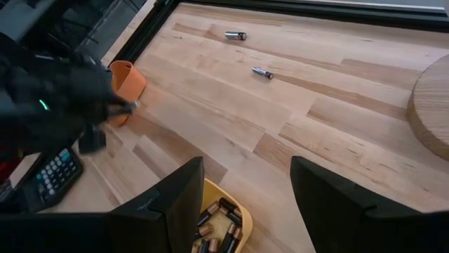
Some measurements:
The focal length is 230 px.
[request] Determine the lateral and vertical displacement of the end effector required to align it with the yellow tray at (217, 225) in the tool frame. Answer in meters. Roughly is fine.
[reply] 0.03 to the left / 0.20 down
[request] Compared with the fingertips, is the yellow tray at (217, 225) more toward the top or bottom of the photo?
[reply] bottom
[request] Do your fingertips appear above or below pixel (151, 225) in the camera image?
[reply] above
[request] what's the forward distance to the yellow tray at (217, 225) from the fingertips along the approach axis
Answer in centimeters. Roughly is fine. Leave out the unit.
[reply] 17
